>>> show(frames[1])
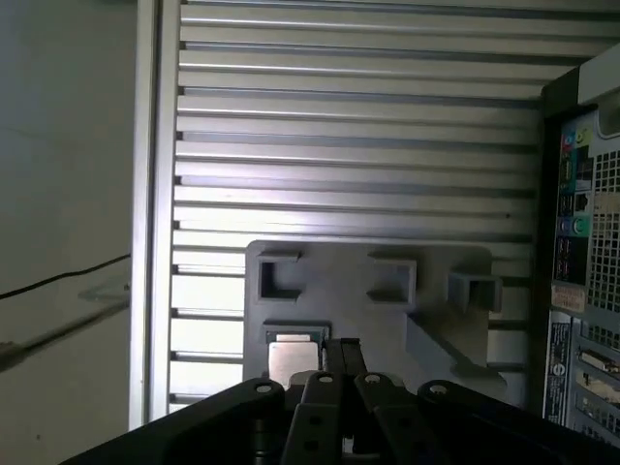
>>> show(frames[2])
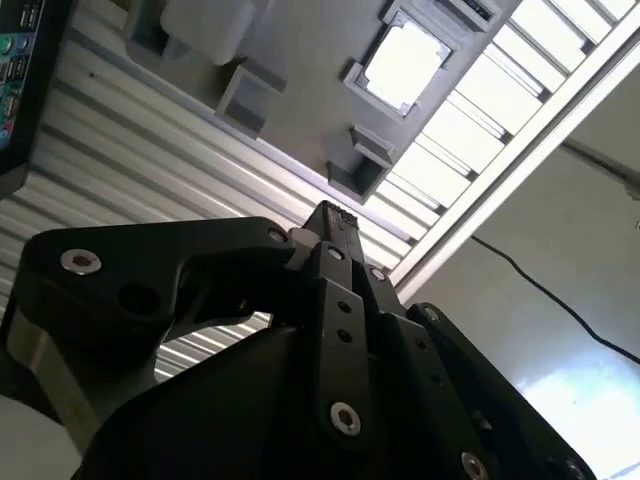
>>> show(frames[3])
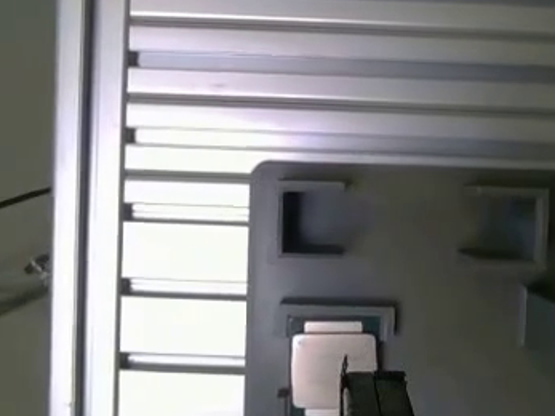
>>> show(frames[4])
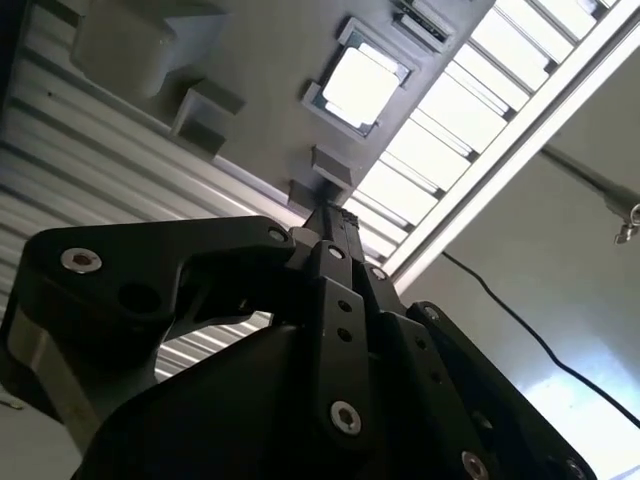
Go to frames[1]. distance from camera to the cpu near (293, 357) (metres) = 0.324
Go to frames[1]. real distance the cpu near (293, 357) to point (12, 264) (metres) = 1.268
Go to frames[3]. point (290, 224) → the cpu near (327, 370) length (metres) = 0.075
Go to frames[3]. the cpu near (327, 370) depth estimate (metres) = 0.311
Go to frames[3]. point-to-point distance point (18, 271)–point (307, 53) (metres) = 1.037
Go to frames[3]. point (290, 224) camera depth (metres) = 0.324
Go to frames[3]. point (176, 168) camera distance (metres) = 0.335
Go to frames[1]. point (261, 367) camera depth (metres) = 0.338
